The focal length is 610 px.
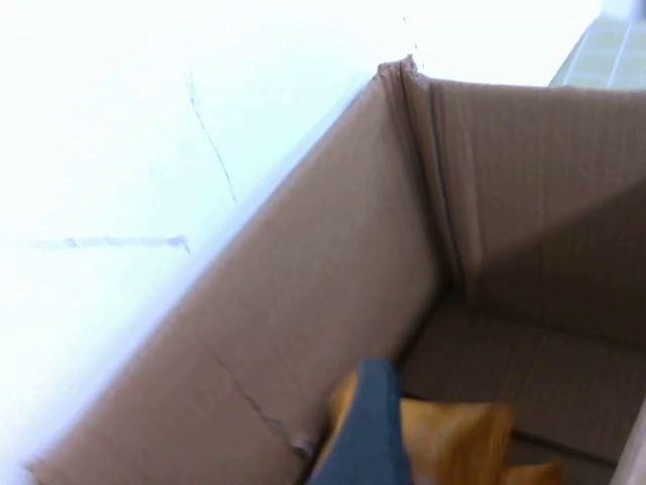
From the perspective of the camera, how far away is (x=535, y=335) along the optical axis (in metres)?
0.453

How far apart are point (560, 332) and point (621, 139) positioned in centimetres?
17.5

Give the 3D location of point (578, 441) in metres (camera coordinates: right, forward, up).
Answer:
(0.164, 0.390, -0.121)

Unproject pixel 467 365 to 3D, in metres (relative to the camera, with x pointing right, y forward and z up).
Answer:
(0.109, 0.451, -0.085)

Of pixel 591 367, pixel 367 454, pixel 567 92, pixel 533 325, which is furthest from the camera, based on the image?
pixel 533 325

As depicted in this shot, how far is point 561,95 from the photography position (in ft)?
1.055

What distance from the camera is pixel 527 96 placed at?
33.2 cm

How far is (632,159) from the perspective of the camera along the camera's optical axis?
326mm

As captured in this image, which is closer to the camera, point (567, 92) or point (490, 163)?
point (567, 92)

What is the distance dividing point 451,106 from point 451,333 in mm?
191

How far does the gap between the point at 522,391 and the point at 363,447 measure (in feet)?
1.234

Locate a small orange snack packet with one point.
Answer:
(444,445)

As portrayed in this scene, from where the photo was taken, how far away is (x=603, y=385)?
41.3 cm

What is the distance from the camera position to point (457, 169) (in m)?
0.390

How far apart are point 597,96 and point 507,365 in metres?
0.208

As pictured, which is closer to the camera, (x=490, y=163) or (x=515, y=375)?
(x=490, y=163)

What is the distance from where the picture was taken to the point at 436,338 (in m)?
0.475

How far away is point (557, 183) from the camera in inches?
14.18
